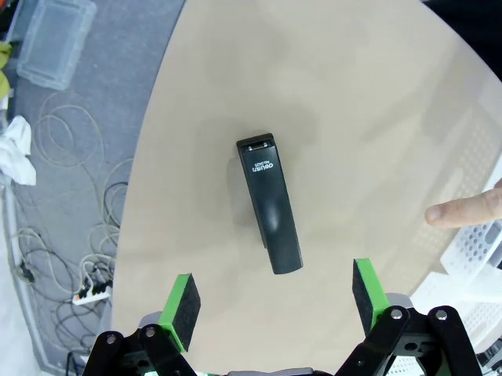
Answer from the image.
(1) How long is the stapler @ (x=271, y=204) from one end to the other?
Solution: about 118mm
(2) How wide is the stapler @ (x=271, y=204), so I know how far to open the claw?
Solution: about 28mm
